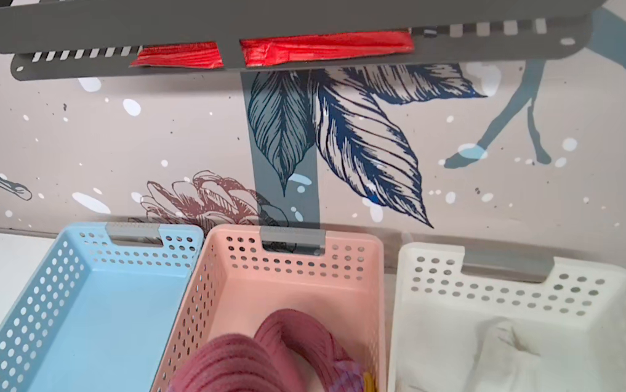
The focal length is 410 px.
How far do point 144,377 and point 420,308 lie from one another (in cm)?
33.8

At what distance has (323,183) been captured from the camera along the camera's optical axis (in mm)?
551

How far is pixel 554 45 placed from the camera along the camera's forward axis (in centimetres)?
26.9

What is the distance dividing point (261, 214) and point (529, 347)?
34.3cm

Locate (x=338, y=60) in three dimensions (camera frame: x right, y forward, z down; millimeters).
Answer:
(12, 270, -75)

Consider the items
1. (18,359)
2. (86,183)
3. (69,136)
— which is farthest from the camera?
(86,183)

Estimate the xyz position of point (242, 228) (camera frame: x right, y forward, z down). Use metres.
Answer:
(-0.090, 0.512, 0.039)

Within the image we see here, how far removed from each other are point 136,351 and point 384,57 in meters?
0.418

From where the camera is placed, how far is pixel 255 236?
51.0 cm

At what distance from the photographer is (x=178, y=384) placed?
106 mm

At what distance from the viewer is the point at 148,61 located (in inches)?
11.08

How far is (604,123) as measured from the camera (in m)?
0.477

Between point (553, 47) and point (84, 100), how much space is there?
1.624ft

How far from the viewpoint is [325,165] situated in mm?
537

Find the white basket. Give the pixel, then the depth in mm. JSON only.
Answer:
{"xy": [501, 288], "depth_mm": 493}

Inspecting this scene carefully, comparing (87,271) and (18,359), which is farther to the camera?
(87,271)

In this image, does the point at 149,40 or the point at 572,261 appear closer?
the point at 149,40

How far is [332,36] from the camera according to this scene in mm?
262
